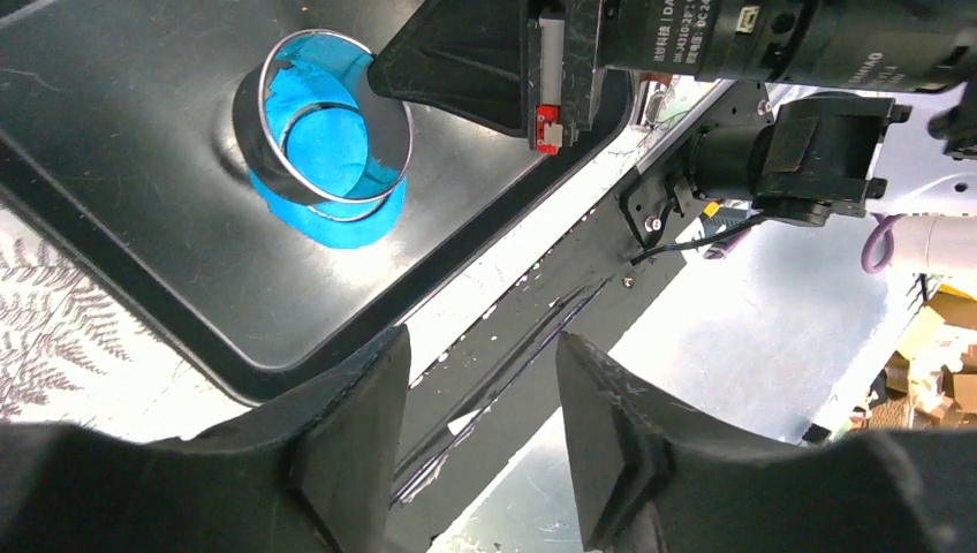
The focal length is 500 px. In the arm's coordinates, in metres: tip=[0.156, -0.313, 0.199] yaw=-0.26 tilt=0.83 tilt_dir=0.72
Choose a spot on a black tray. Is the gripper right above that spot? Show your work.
Black tray: at (266, 304)
Going straight down, the gripper lands at: (331, 257)
Error right in the image ≈ -0.039 m
Error up in the image ≈ -0.026 m
Image right, in the arm's axes = (cos(yaw), sin(yaw)) = (cos(-0.26), sin(-0.26)) = (0.966, -0.257)
Image up, in the arm's axes = (-sin(yaw), cos(yaw)) = (0.257, 0.966)
Move = error right × image right + error up × image up = -0.039 × (0.966, -0.257) + (-0.026) × (0.257, 0.966) = (-0.044, -0.015) m
Goal = tip + move = (0.156, -0.313) + (-0.044, -0.015) = (0.112, -0.328) m
Length of the move = √((-0.044)² + (-0.015)²) = 0.046 m
Lined up (within 0.02 m)? 0.046 ≥ 0.02, so no
